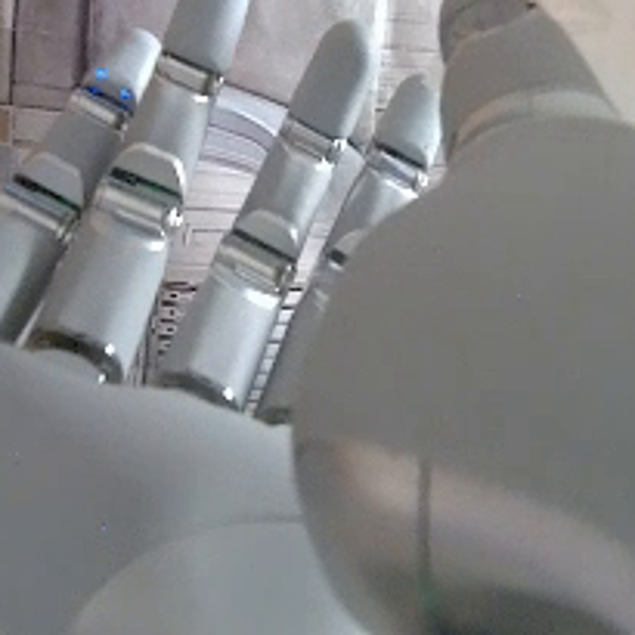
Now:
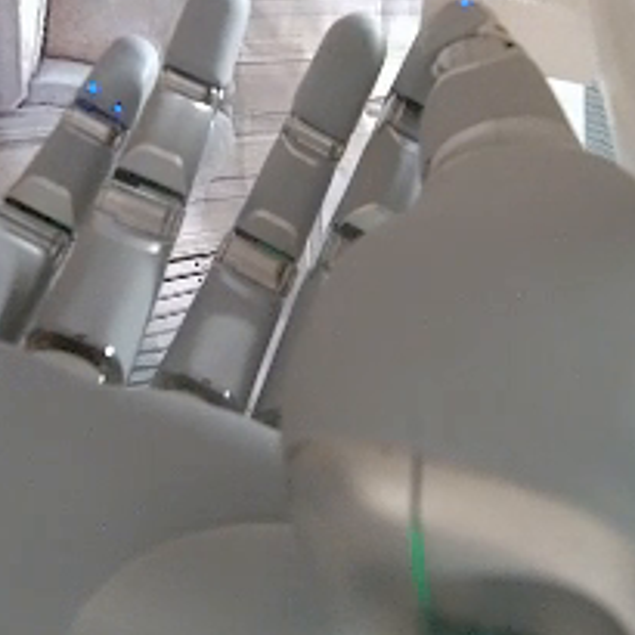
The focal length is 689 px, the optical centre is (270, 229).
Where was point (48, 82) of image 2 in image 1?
hidden
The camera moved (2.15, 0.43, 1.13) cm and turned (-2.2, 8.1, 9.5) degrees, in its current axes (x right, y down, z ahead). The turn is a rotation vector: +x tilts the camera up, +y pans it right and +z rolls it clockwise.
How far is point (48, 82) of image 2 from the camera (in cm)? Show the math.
Same point in image 1: hidden, so can't triangulate
Depth by eye ≈ 50.0 cm
